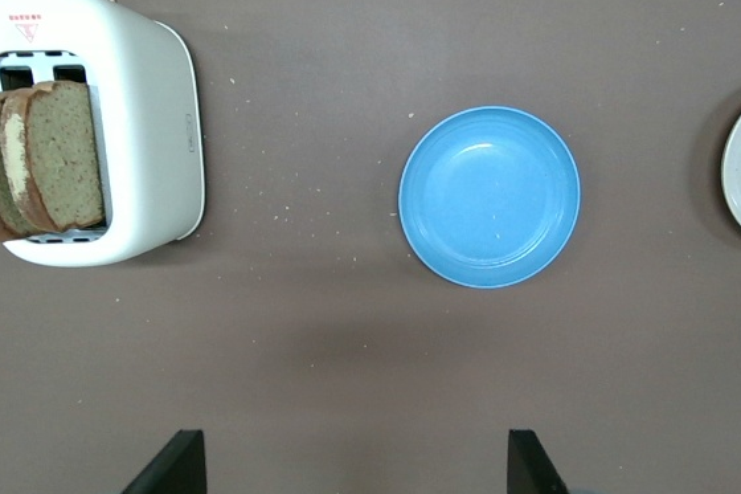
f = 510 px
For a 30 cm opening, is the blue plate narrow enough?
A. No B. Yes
B
